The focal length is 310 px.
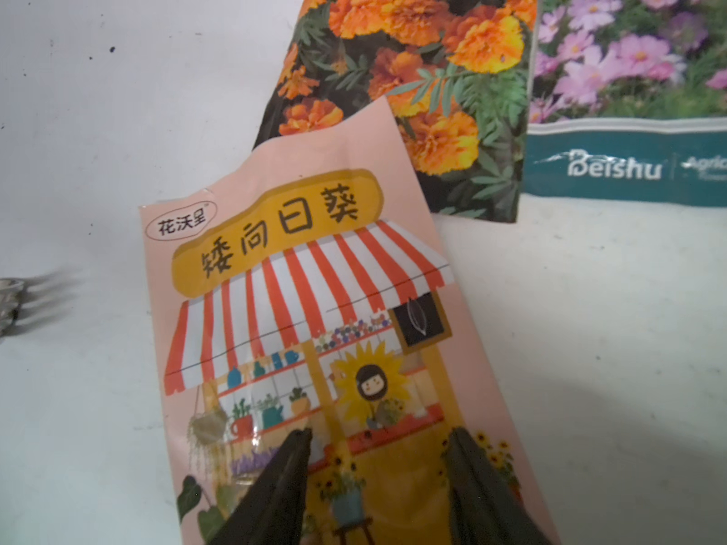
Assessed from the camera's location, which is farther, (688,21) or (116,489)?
(116,489)

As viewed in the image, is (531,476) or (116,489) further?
(116,489)

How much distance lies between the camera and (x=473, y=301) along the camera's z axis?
103mm

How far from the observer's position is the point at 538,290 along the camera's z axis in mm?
99

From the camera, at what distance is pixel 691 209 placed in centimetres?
9.3

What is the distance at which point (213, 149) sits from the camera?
14.2 cm

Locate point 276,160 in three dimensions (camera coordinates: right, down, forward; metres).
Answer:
(-0.034, -0.042, 0.122)

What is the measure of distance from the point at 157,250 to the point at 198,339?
4.6 cm

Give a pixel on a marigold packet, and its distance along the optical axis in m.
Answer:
(433, 94), 0.119 m

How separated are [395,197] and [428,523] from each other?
0.099 m

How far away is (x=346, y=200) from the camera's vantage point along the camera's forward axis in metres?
0.113

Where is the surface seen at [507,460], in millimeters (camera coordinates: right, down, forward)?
(44, 53, 91)

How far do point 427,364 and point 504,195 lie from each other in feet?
0.203

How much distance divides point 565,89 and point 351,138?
0.080m

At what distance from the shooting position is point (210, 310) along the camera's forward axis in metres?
0.121

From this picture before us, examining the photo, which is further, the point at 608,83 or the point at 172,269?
the point at 172,269

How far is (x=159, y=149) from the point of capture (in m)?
0.150

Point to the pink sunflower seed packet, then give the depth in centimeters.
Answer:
[306, 292], 10.9 centimeters

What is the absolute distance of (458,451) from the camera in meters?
0.082
